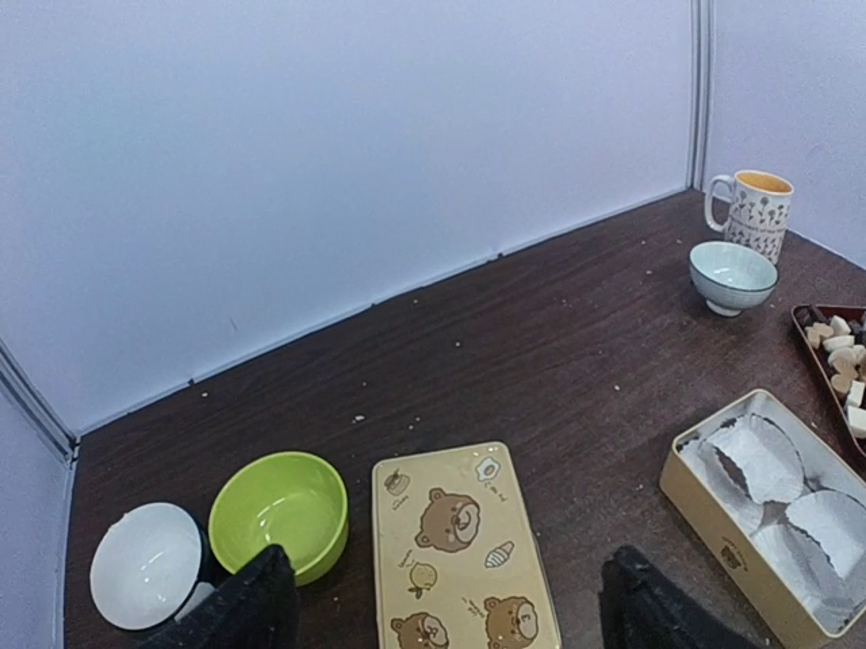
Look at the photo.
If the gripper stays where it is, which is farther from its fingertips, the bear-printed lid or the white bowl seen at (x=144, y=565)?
white bowl

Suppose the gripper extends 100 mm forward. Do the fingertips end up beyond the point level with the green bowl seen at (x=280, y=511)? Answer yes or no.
no

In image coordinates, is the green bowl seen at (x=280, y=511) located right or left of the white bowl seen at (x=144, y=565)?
right

